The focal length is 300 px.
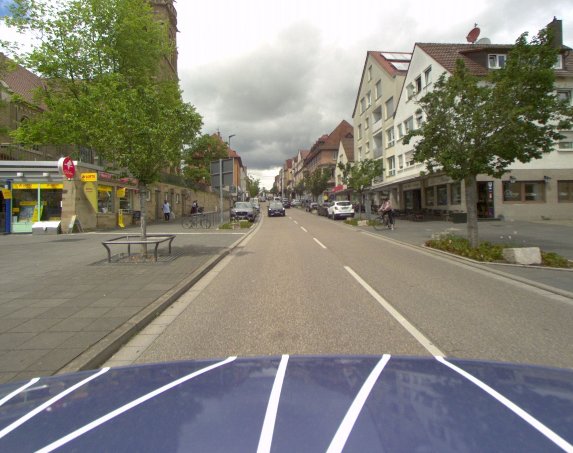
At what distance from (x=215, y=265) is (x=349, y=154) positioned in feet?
122

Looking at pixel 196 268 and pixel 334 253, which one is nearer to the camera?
pixel 196 268

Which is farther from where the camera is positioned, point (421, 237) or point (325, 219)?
point (325, 219)

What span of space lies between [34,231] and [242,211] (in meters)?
12.5

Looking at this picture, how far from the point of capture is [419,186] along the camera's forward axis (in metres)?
23.1

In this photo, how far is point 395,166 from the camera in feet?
87.2

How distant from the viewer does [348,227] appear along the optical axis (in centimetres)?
1905

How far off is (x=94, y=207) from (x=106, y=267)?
1059 cm

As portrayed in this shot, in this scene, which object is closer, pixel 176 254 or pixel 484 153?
pixel 484 153

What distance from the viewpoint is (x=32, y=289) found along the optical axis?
5.64 m

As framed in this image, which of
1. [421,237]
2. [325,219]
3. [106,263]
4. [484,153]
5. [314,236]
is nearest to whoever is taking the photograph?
[106,263]

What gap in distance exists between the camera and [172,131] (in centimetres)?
770

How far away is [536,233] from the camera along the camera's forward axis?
12925 millimetres

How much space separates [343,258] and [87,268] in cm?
684

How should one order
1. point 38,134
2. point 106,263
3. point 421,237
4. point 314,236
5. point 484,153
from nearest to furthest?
point 106,263
point 484,153
point 421,237
point 314,236
point 38,134

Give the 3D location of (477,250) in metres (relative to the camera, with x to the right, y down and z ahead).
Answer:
(5.43, 0.66, 8.54)

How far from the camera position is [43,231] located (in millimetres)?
14553

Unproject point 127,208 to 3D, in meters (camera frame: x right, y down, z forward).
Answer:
(-10.90, -1.25, 20.49)

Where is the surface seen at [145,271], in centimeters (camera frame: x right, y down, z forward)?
(-338, 105, 723)

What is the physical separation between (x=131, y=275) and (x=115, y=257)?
2759mm

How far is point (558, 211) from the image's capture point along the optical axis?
59.2 feet

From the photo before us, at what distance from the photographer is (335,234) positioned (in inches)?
605

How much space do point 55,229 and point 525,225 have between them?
79.9 feet
